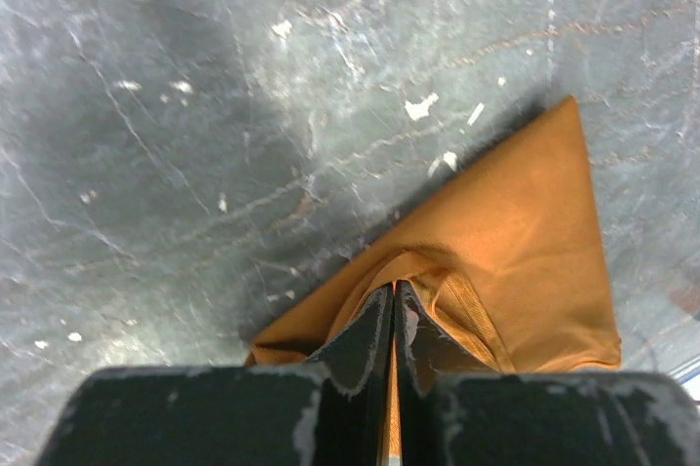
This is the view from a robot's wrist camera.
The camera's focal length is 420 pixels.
> What's the lateral misalignment of the soft orange-brown cloth napkin located at column 496, row 252 relative to the jaws? No need to be exact.
4 centimetres right.
